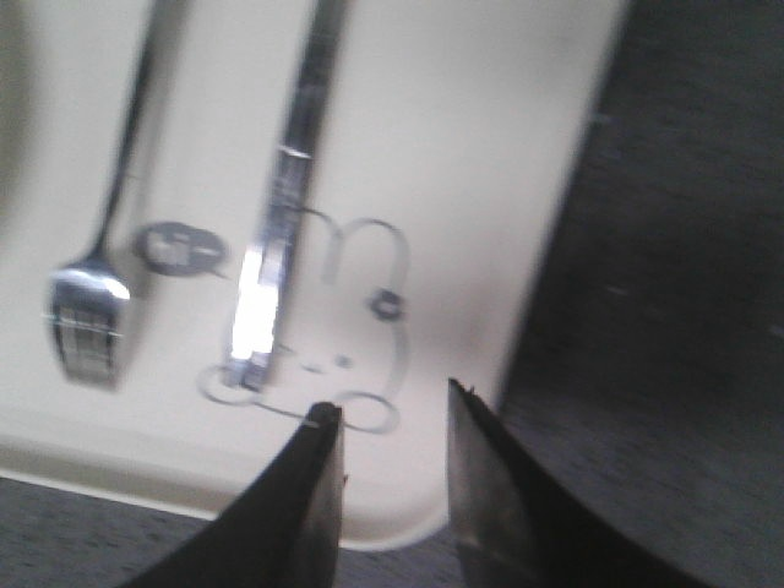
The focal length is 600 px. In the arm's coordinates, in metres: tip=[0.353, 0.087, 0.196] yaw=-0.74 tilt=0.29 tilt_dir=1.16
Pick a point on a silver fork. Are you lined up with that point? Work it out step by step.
Silver fork: at (91, 294)
Spot straight below the gripper: (424, 357)
Error right in the image ≈ -0.102 m
Error up in the image ≈ 0.023 m
Image right, in the arm's axes = (cos(yaw), sin(yaw)) = (cos(-0.74), sin(-0.74)) = (0.738, -0.674)
Image up, in the arm's axes = (-sin(yaw), cos(yaw)) = (0.674, 0.738)
Move = error right × image right + error up × image up = -0.102 × (0.738, -0.674) + 0.023 × (0.674, 0.738) = (-0.060, 0.086) m
Target = tip + move = (0.353, 0.087) + (-0.060, 0.086) = (0.293, 0.173) m
Distance to move = √((-0.060)² + 0.086²) = 0.105 m
Lined up (within 0.02 m)? 0.105 ≥ 0.02, so no
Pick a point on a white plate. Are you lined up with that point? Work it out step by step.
White plate: at (461, 101)
Spot straight below the gripper: (424, 357)
Error right in the image ≈ 0.013 m
Error up in the image ≈ 0.079 m
Image right, in the arm's axes = (cos(yaw), sin(yaw)) = (cos(-0.74), sin(-0.74)) = (0.738, -0.674)
Image up, in the arm's axes = (-sin(yaw), cos(yaw)) = (0.674, 0.738)
Move = error right × image right + error up × image up = 0.013 × (0.738, -0.674) + 0.079 × (0.674, 0.738) = (0.063, 0.050) m
Target = tip + move = (0.353, 0.087) + (0.063, 0.050) = (0.416, 0.137) m
Distance to move = √(0.063² + 0.050²) = 0.080 m
Lined up (within 0.02 m)? 0.080 ≥ 0.02, so no
